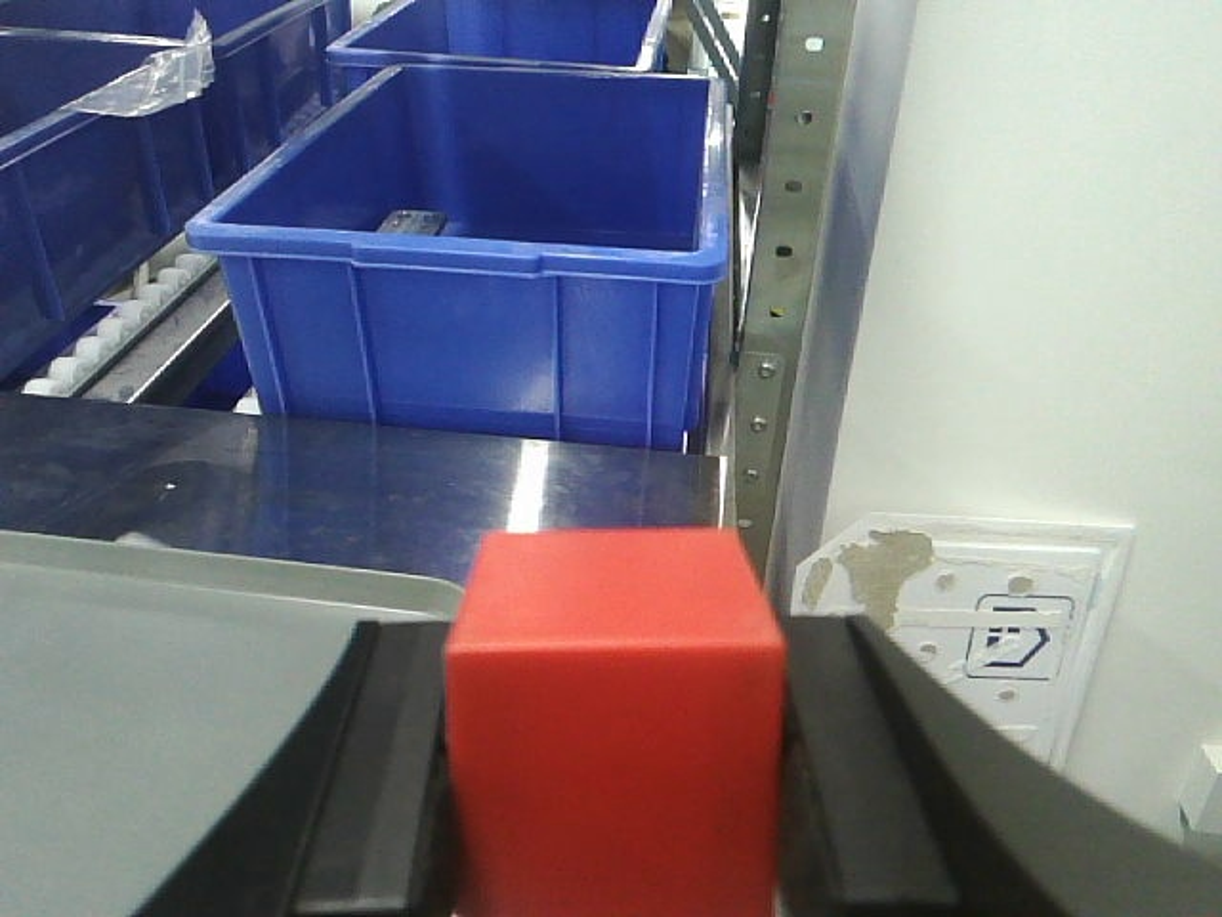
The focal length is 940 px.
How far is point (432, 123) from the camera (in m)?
0.989
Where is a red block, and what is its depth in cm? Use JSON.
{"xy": [617, 658], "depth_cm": 9.0}
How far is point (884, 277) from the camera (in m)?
0.807
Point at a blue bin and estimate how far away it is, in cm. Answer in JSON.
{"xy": [548, 316], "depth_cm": 61.3}
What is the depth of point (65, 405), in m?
0.664
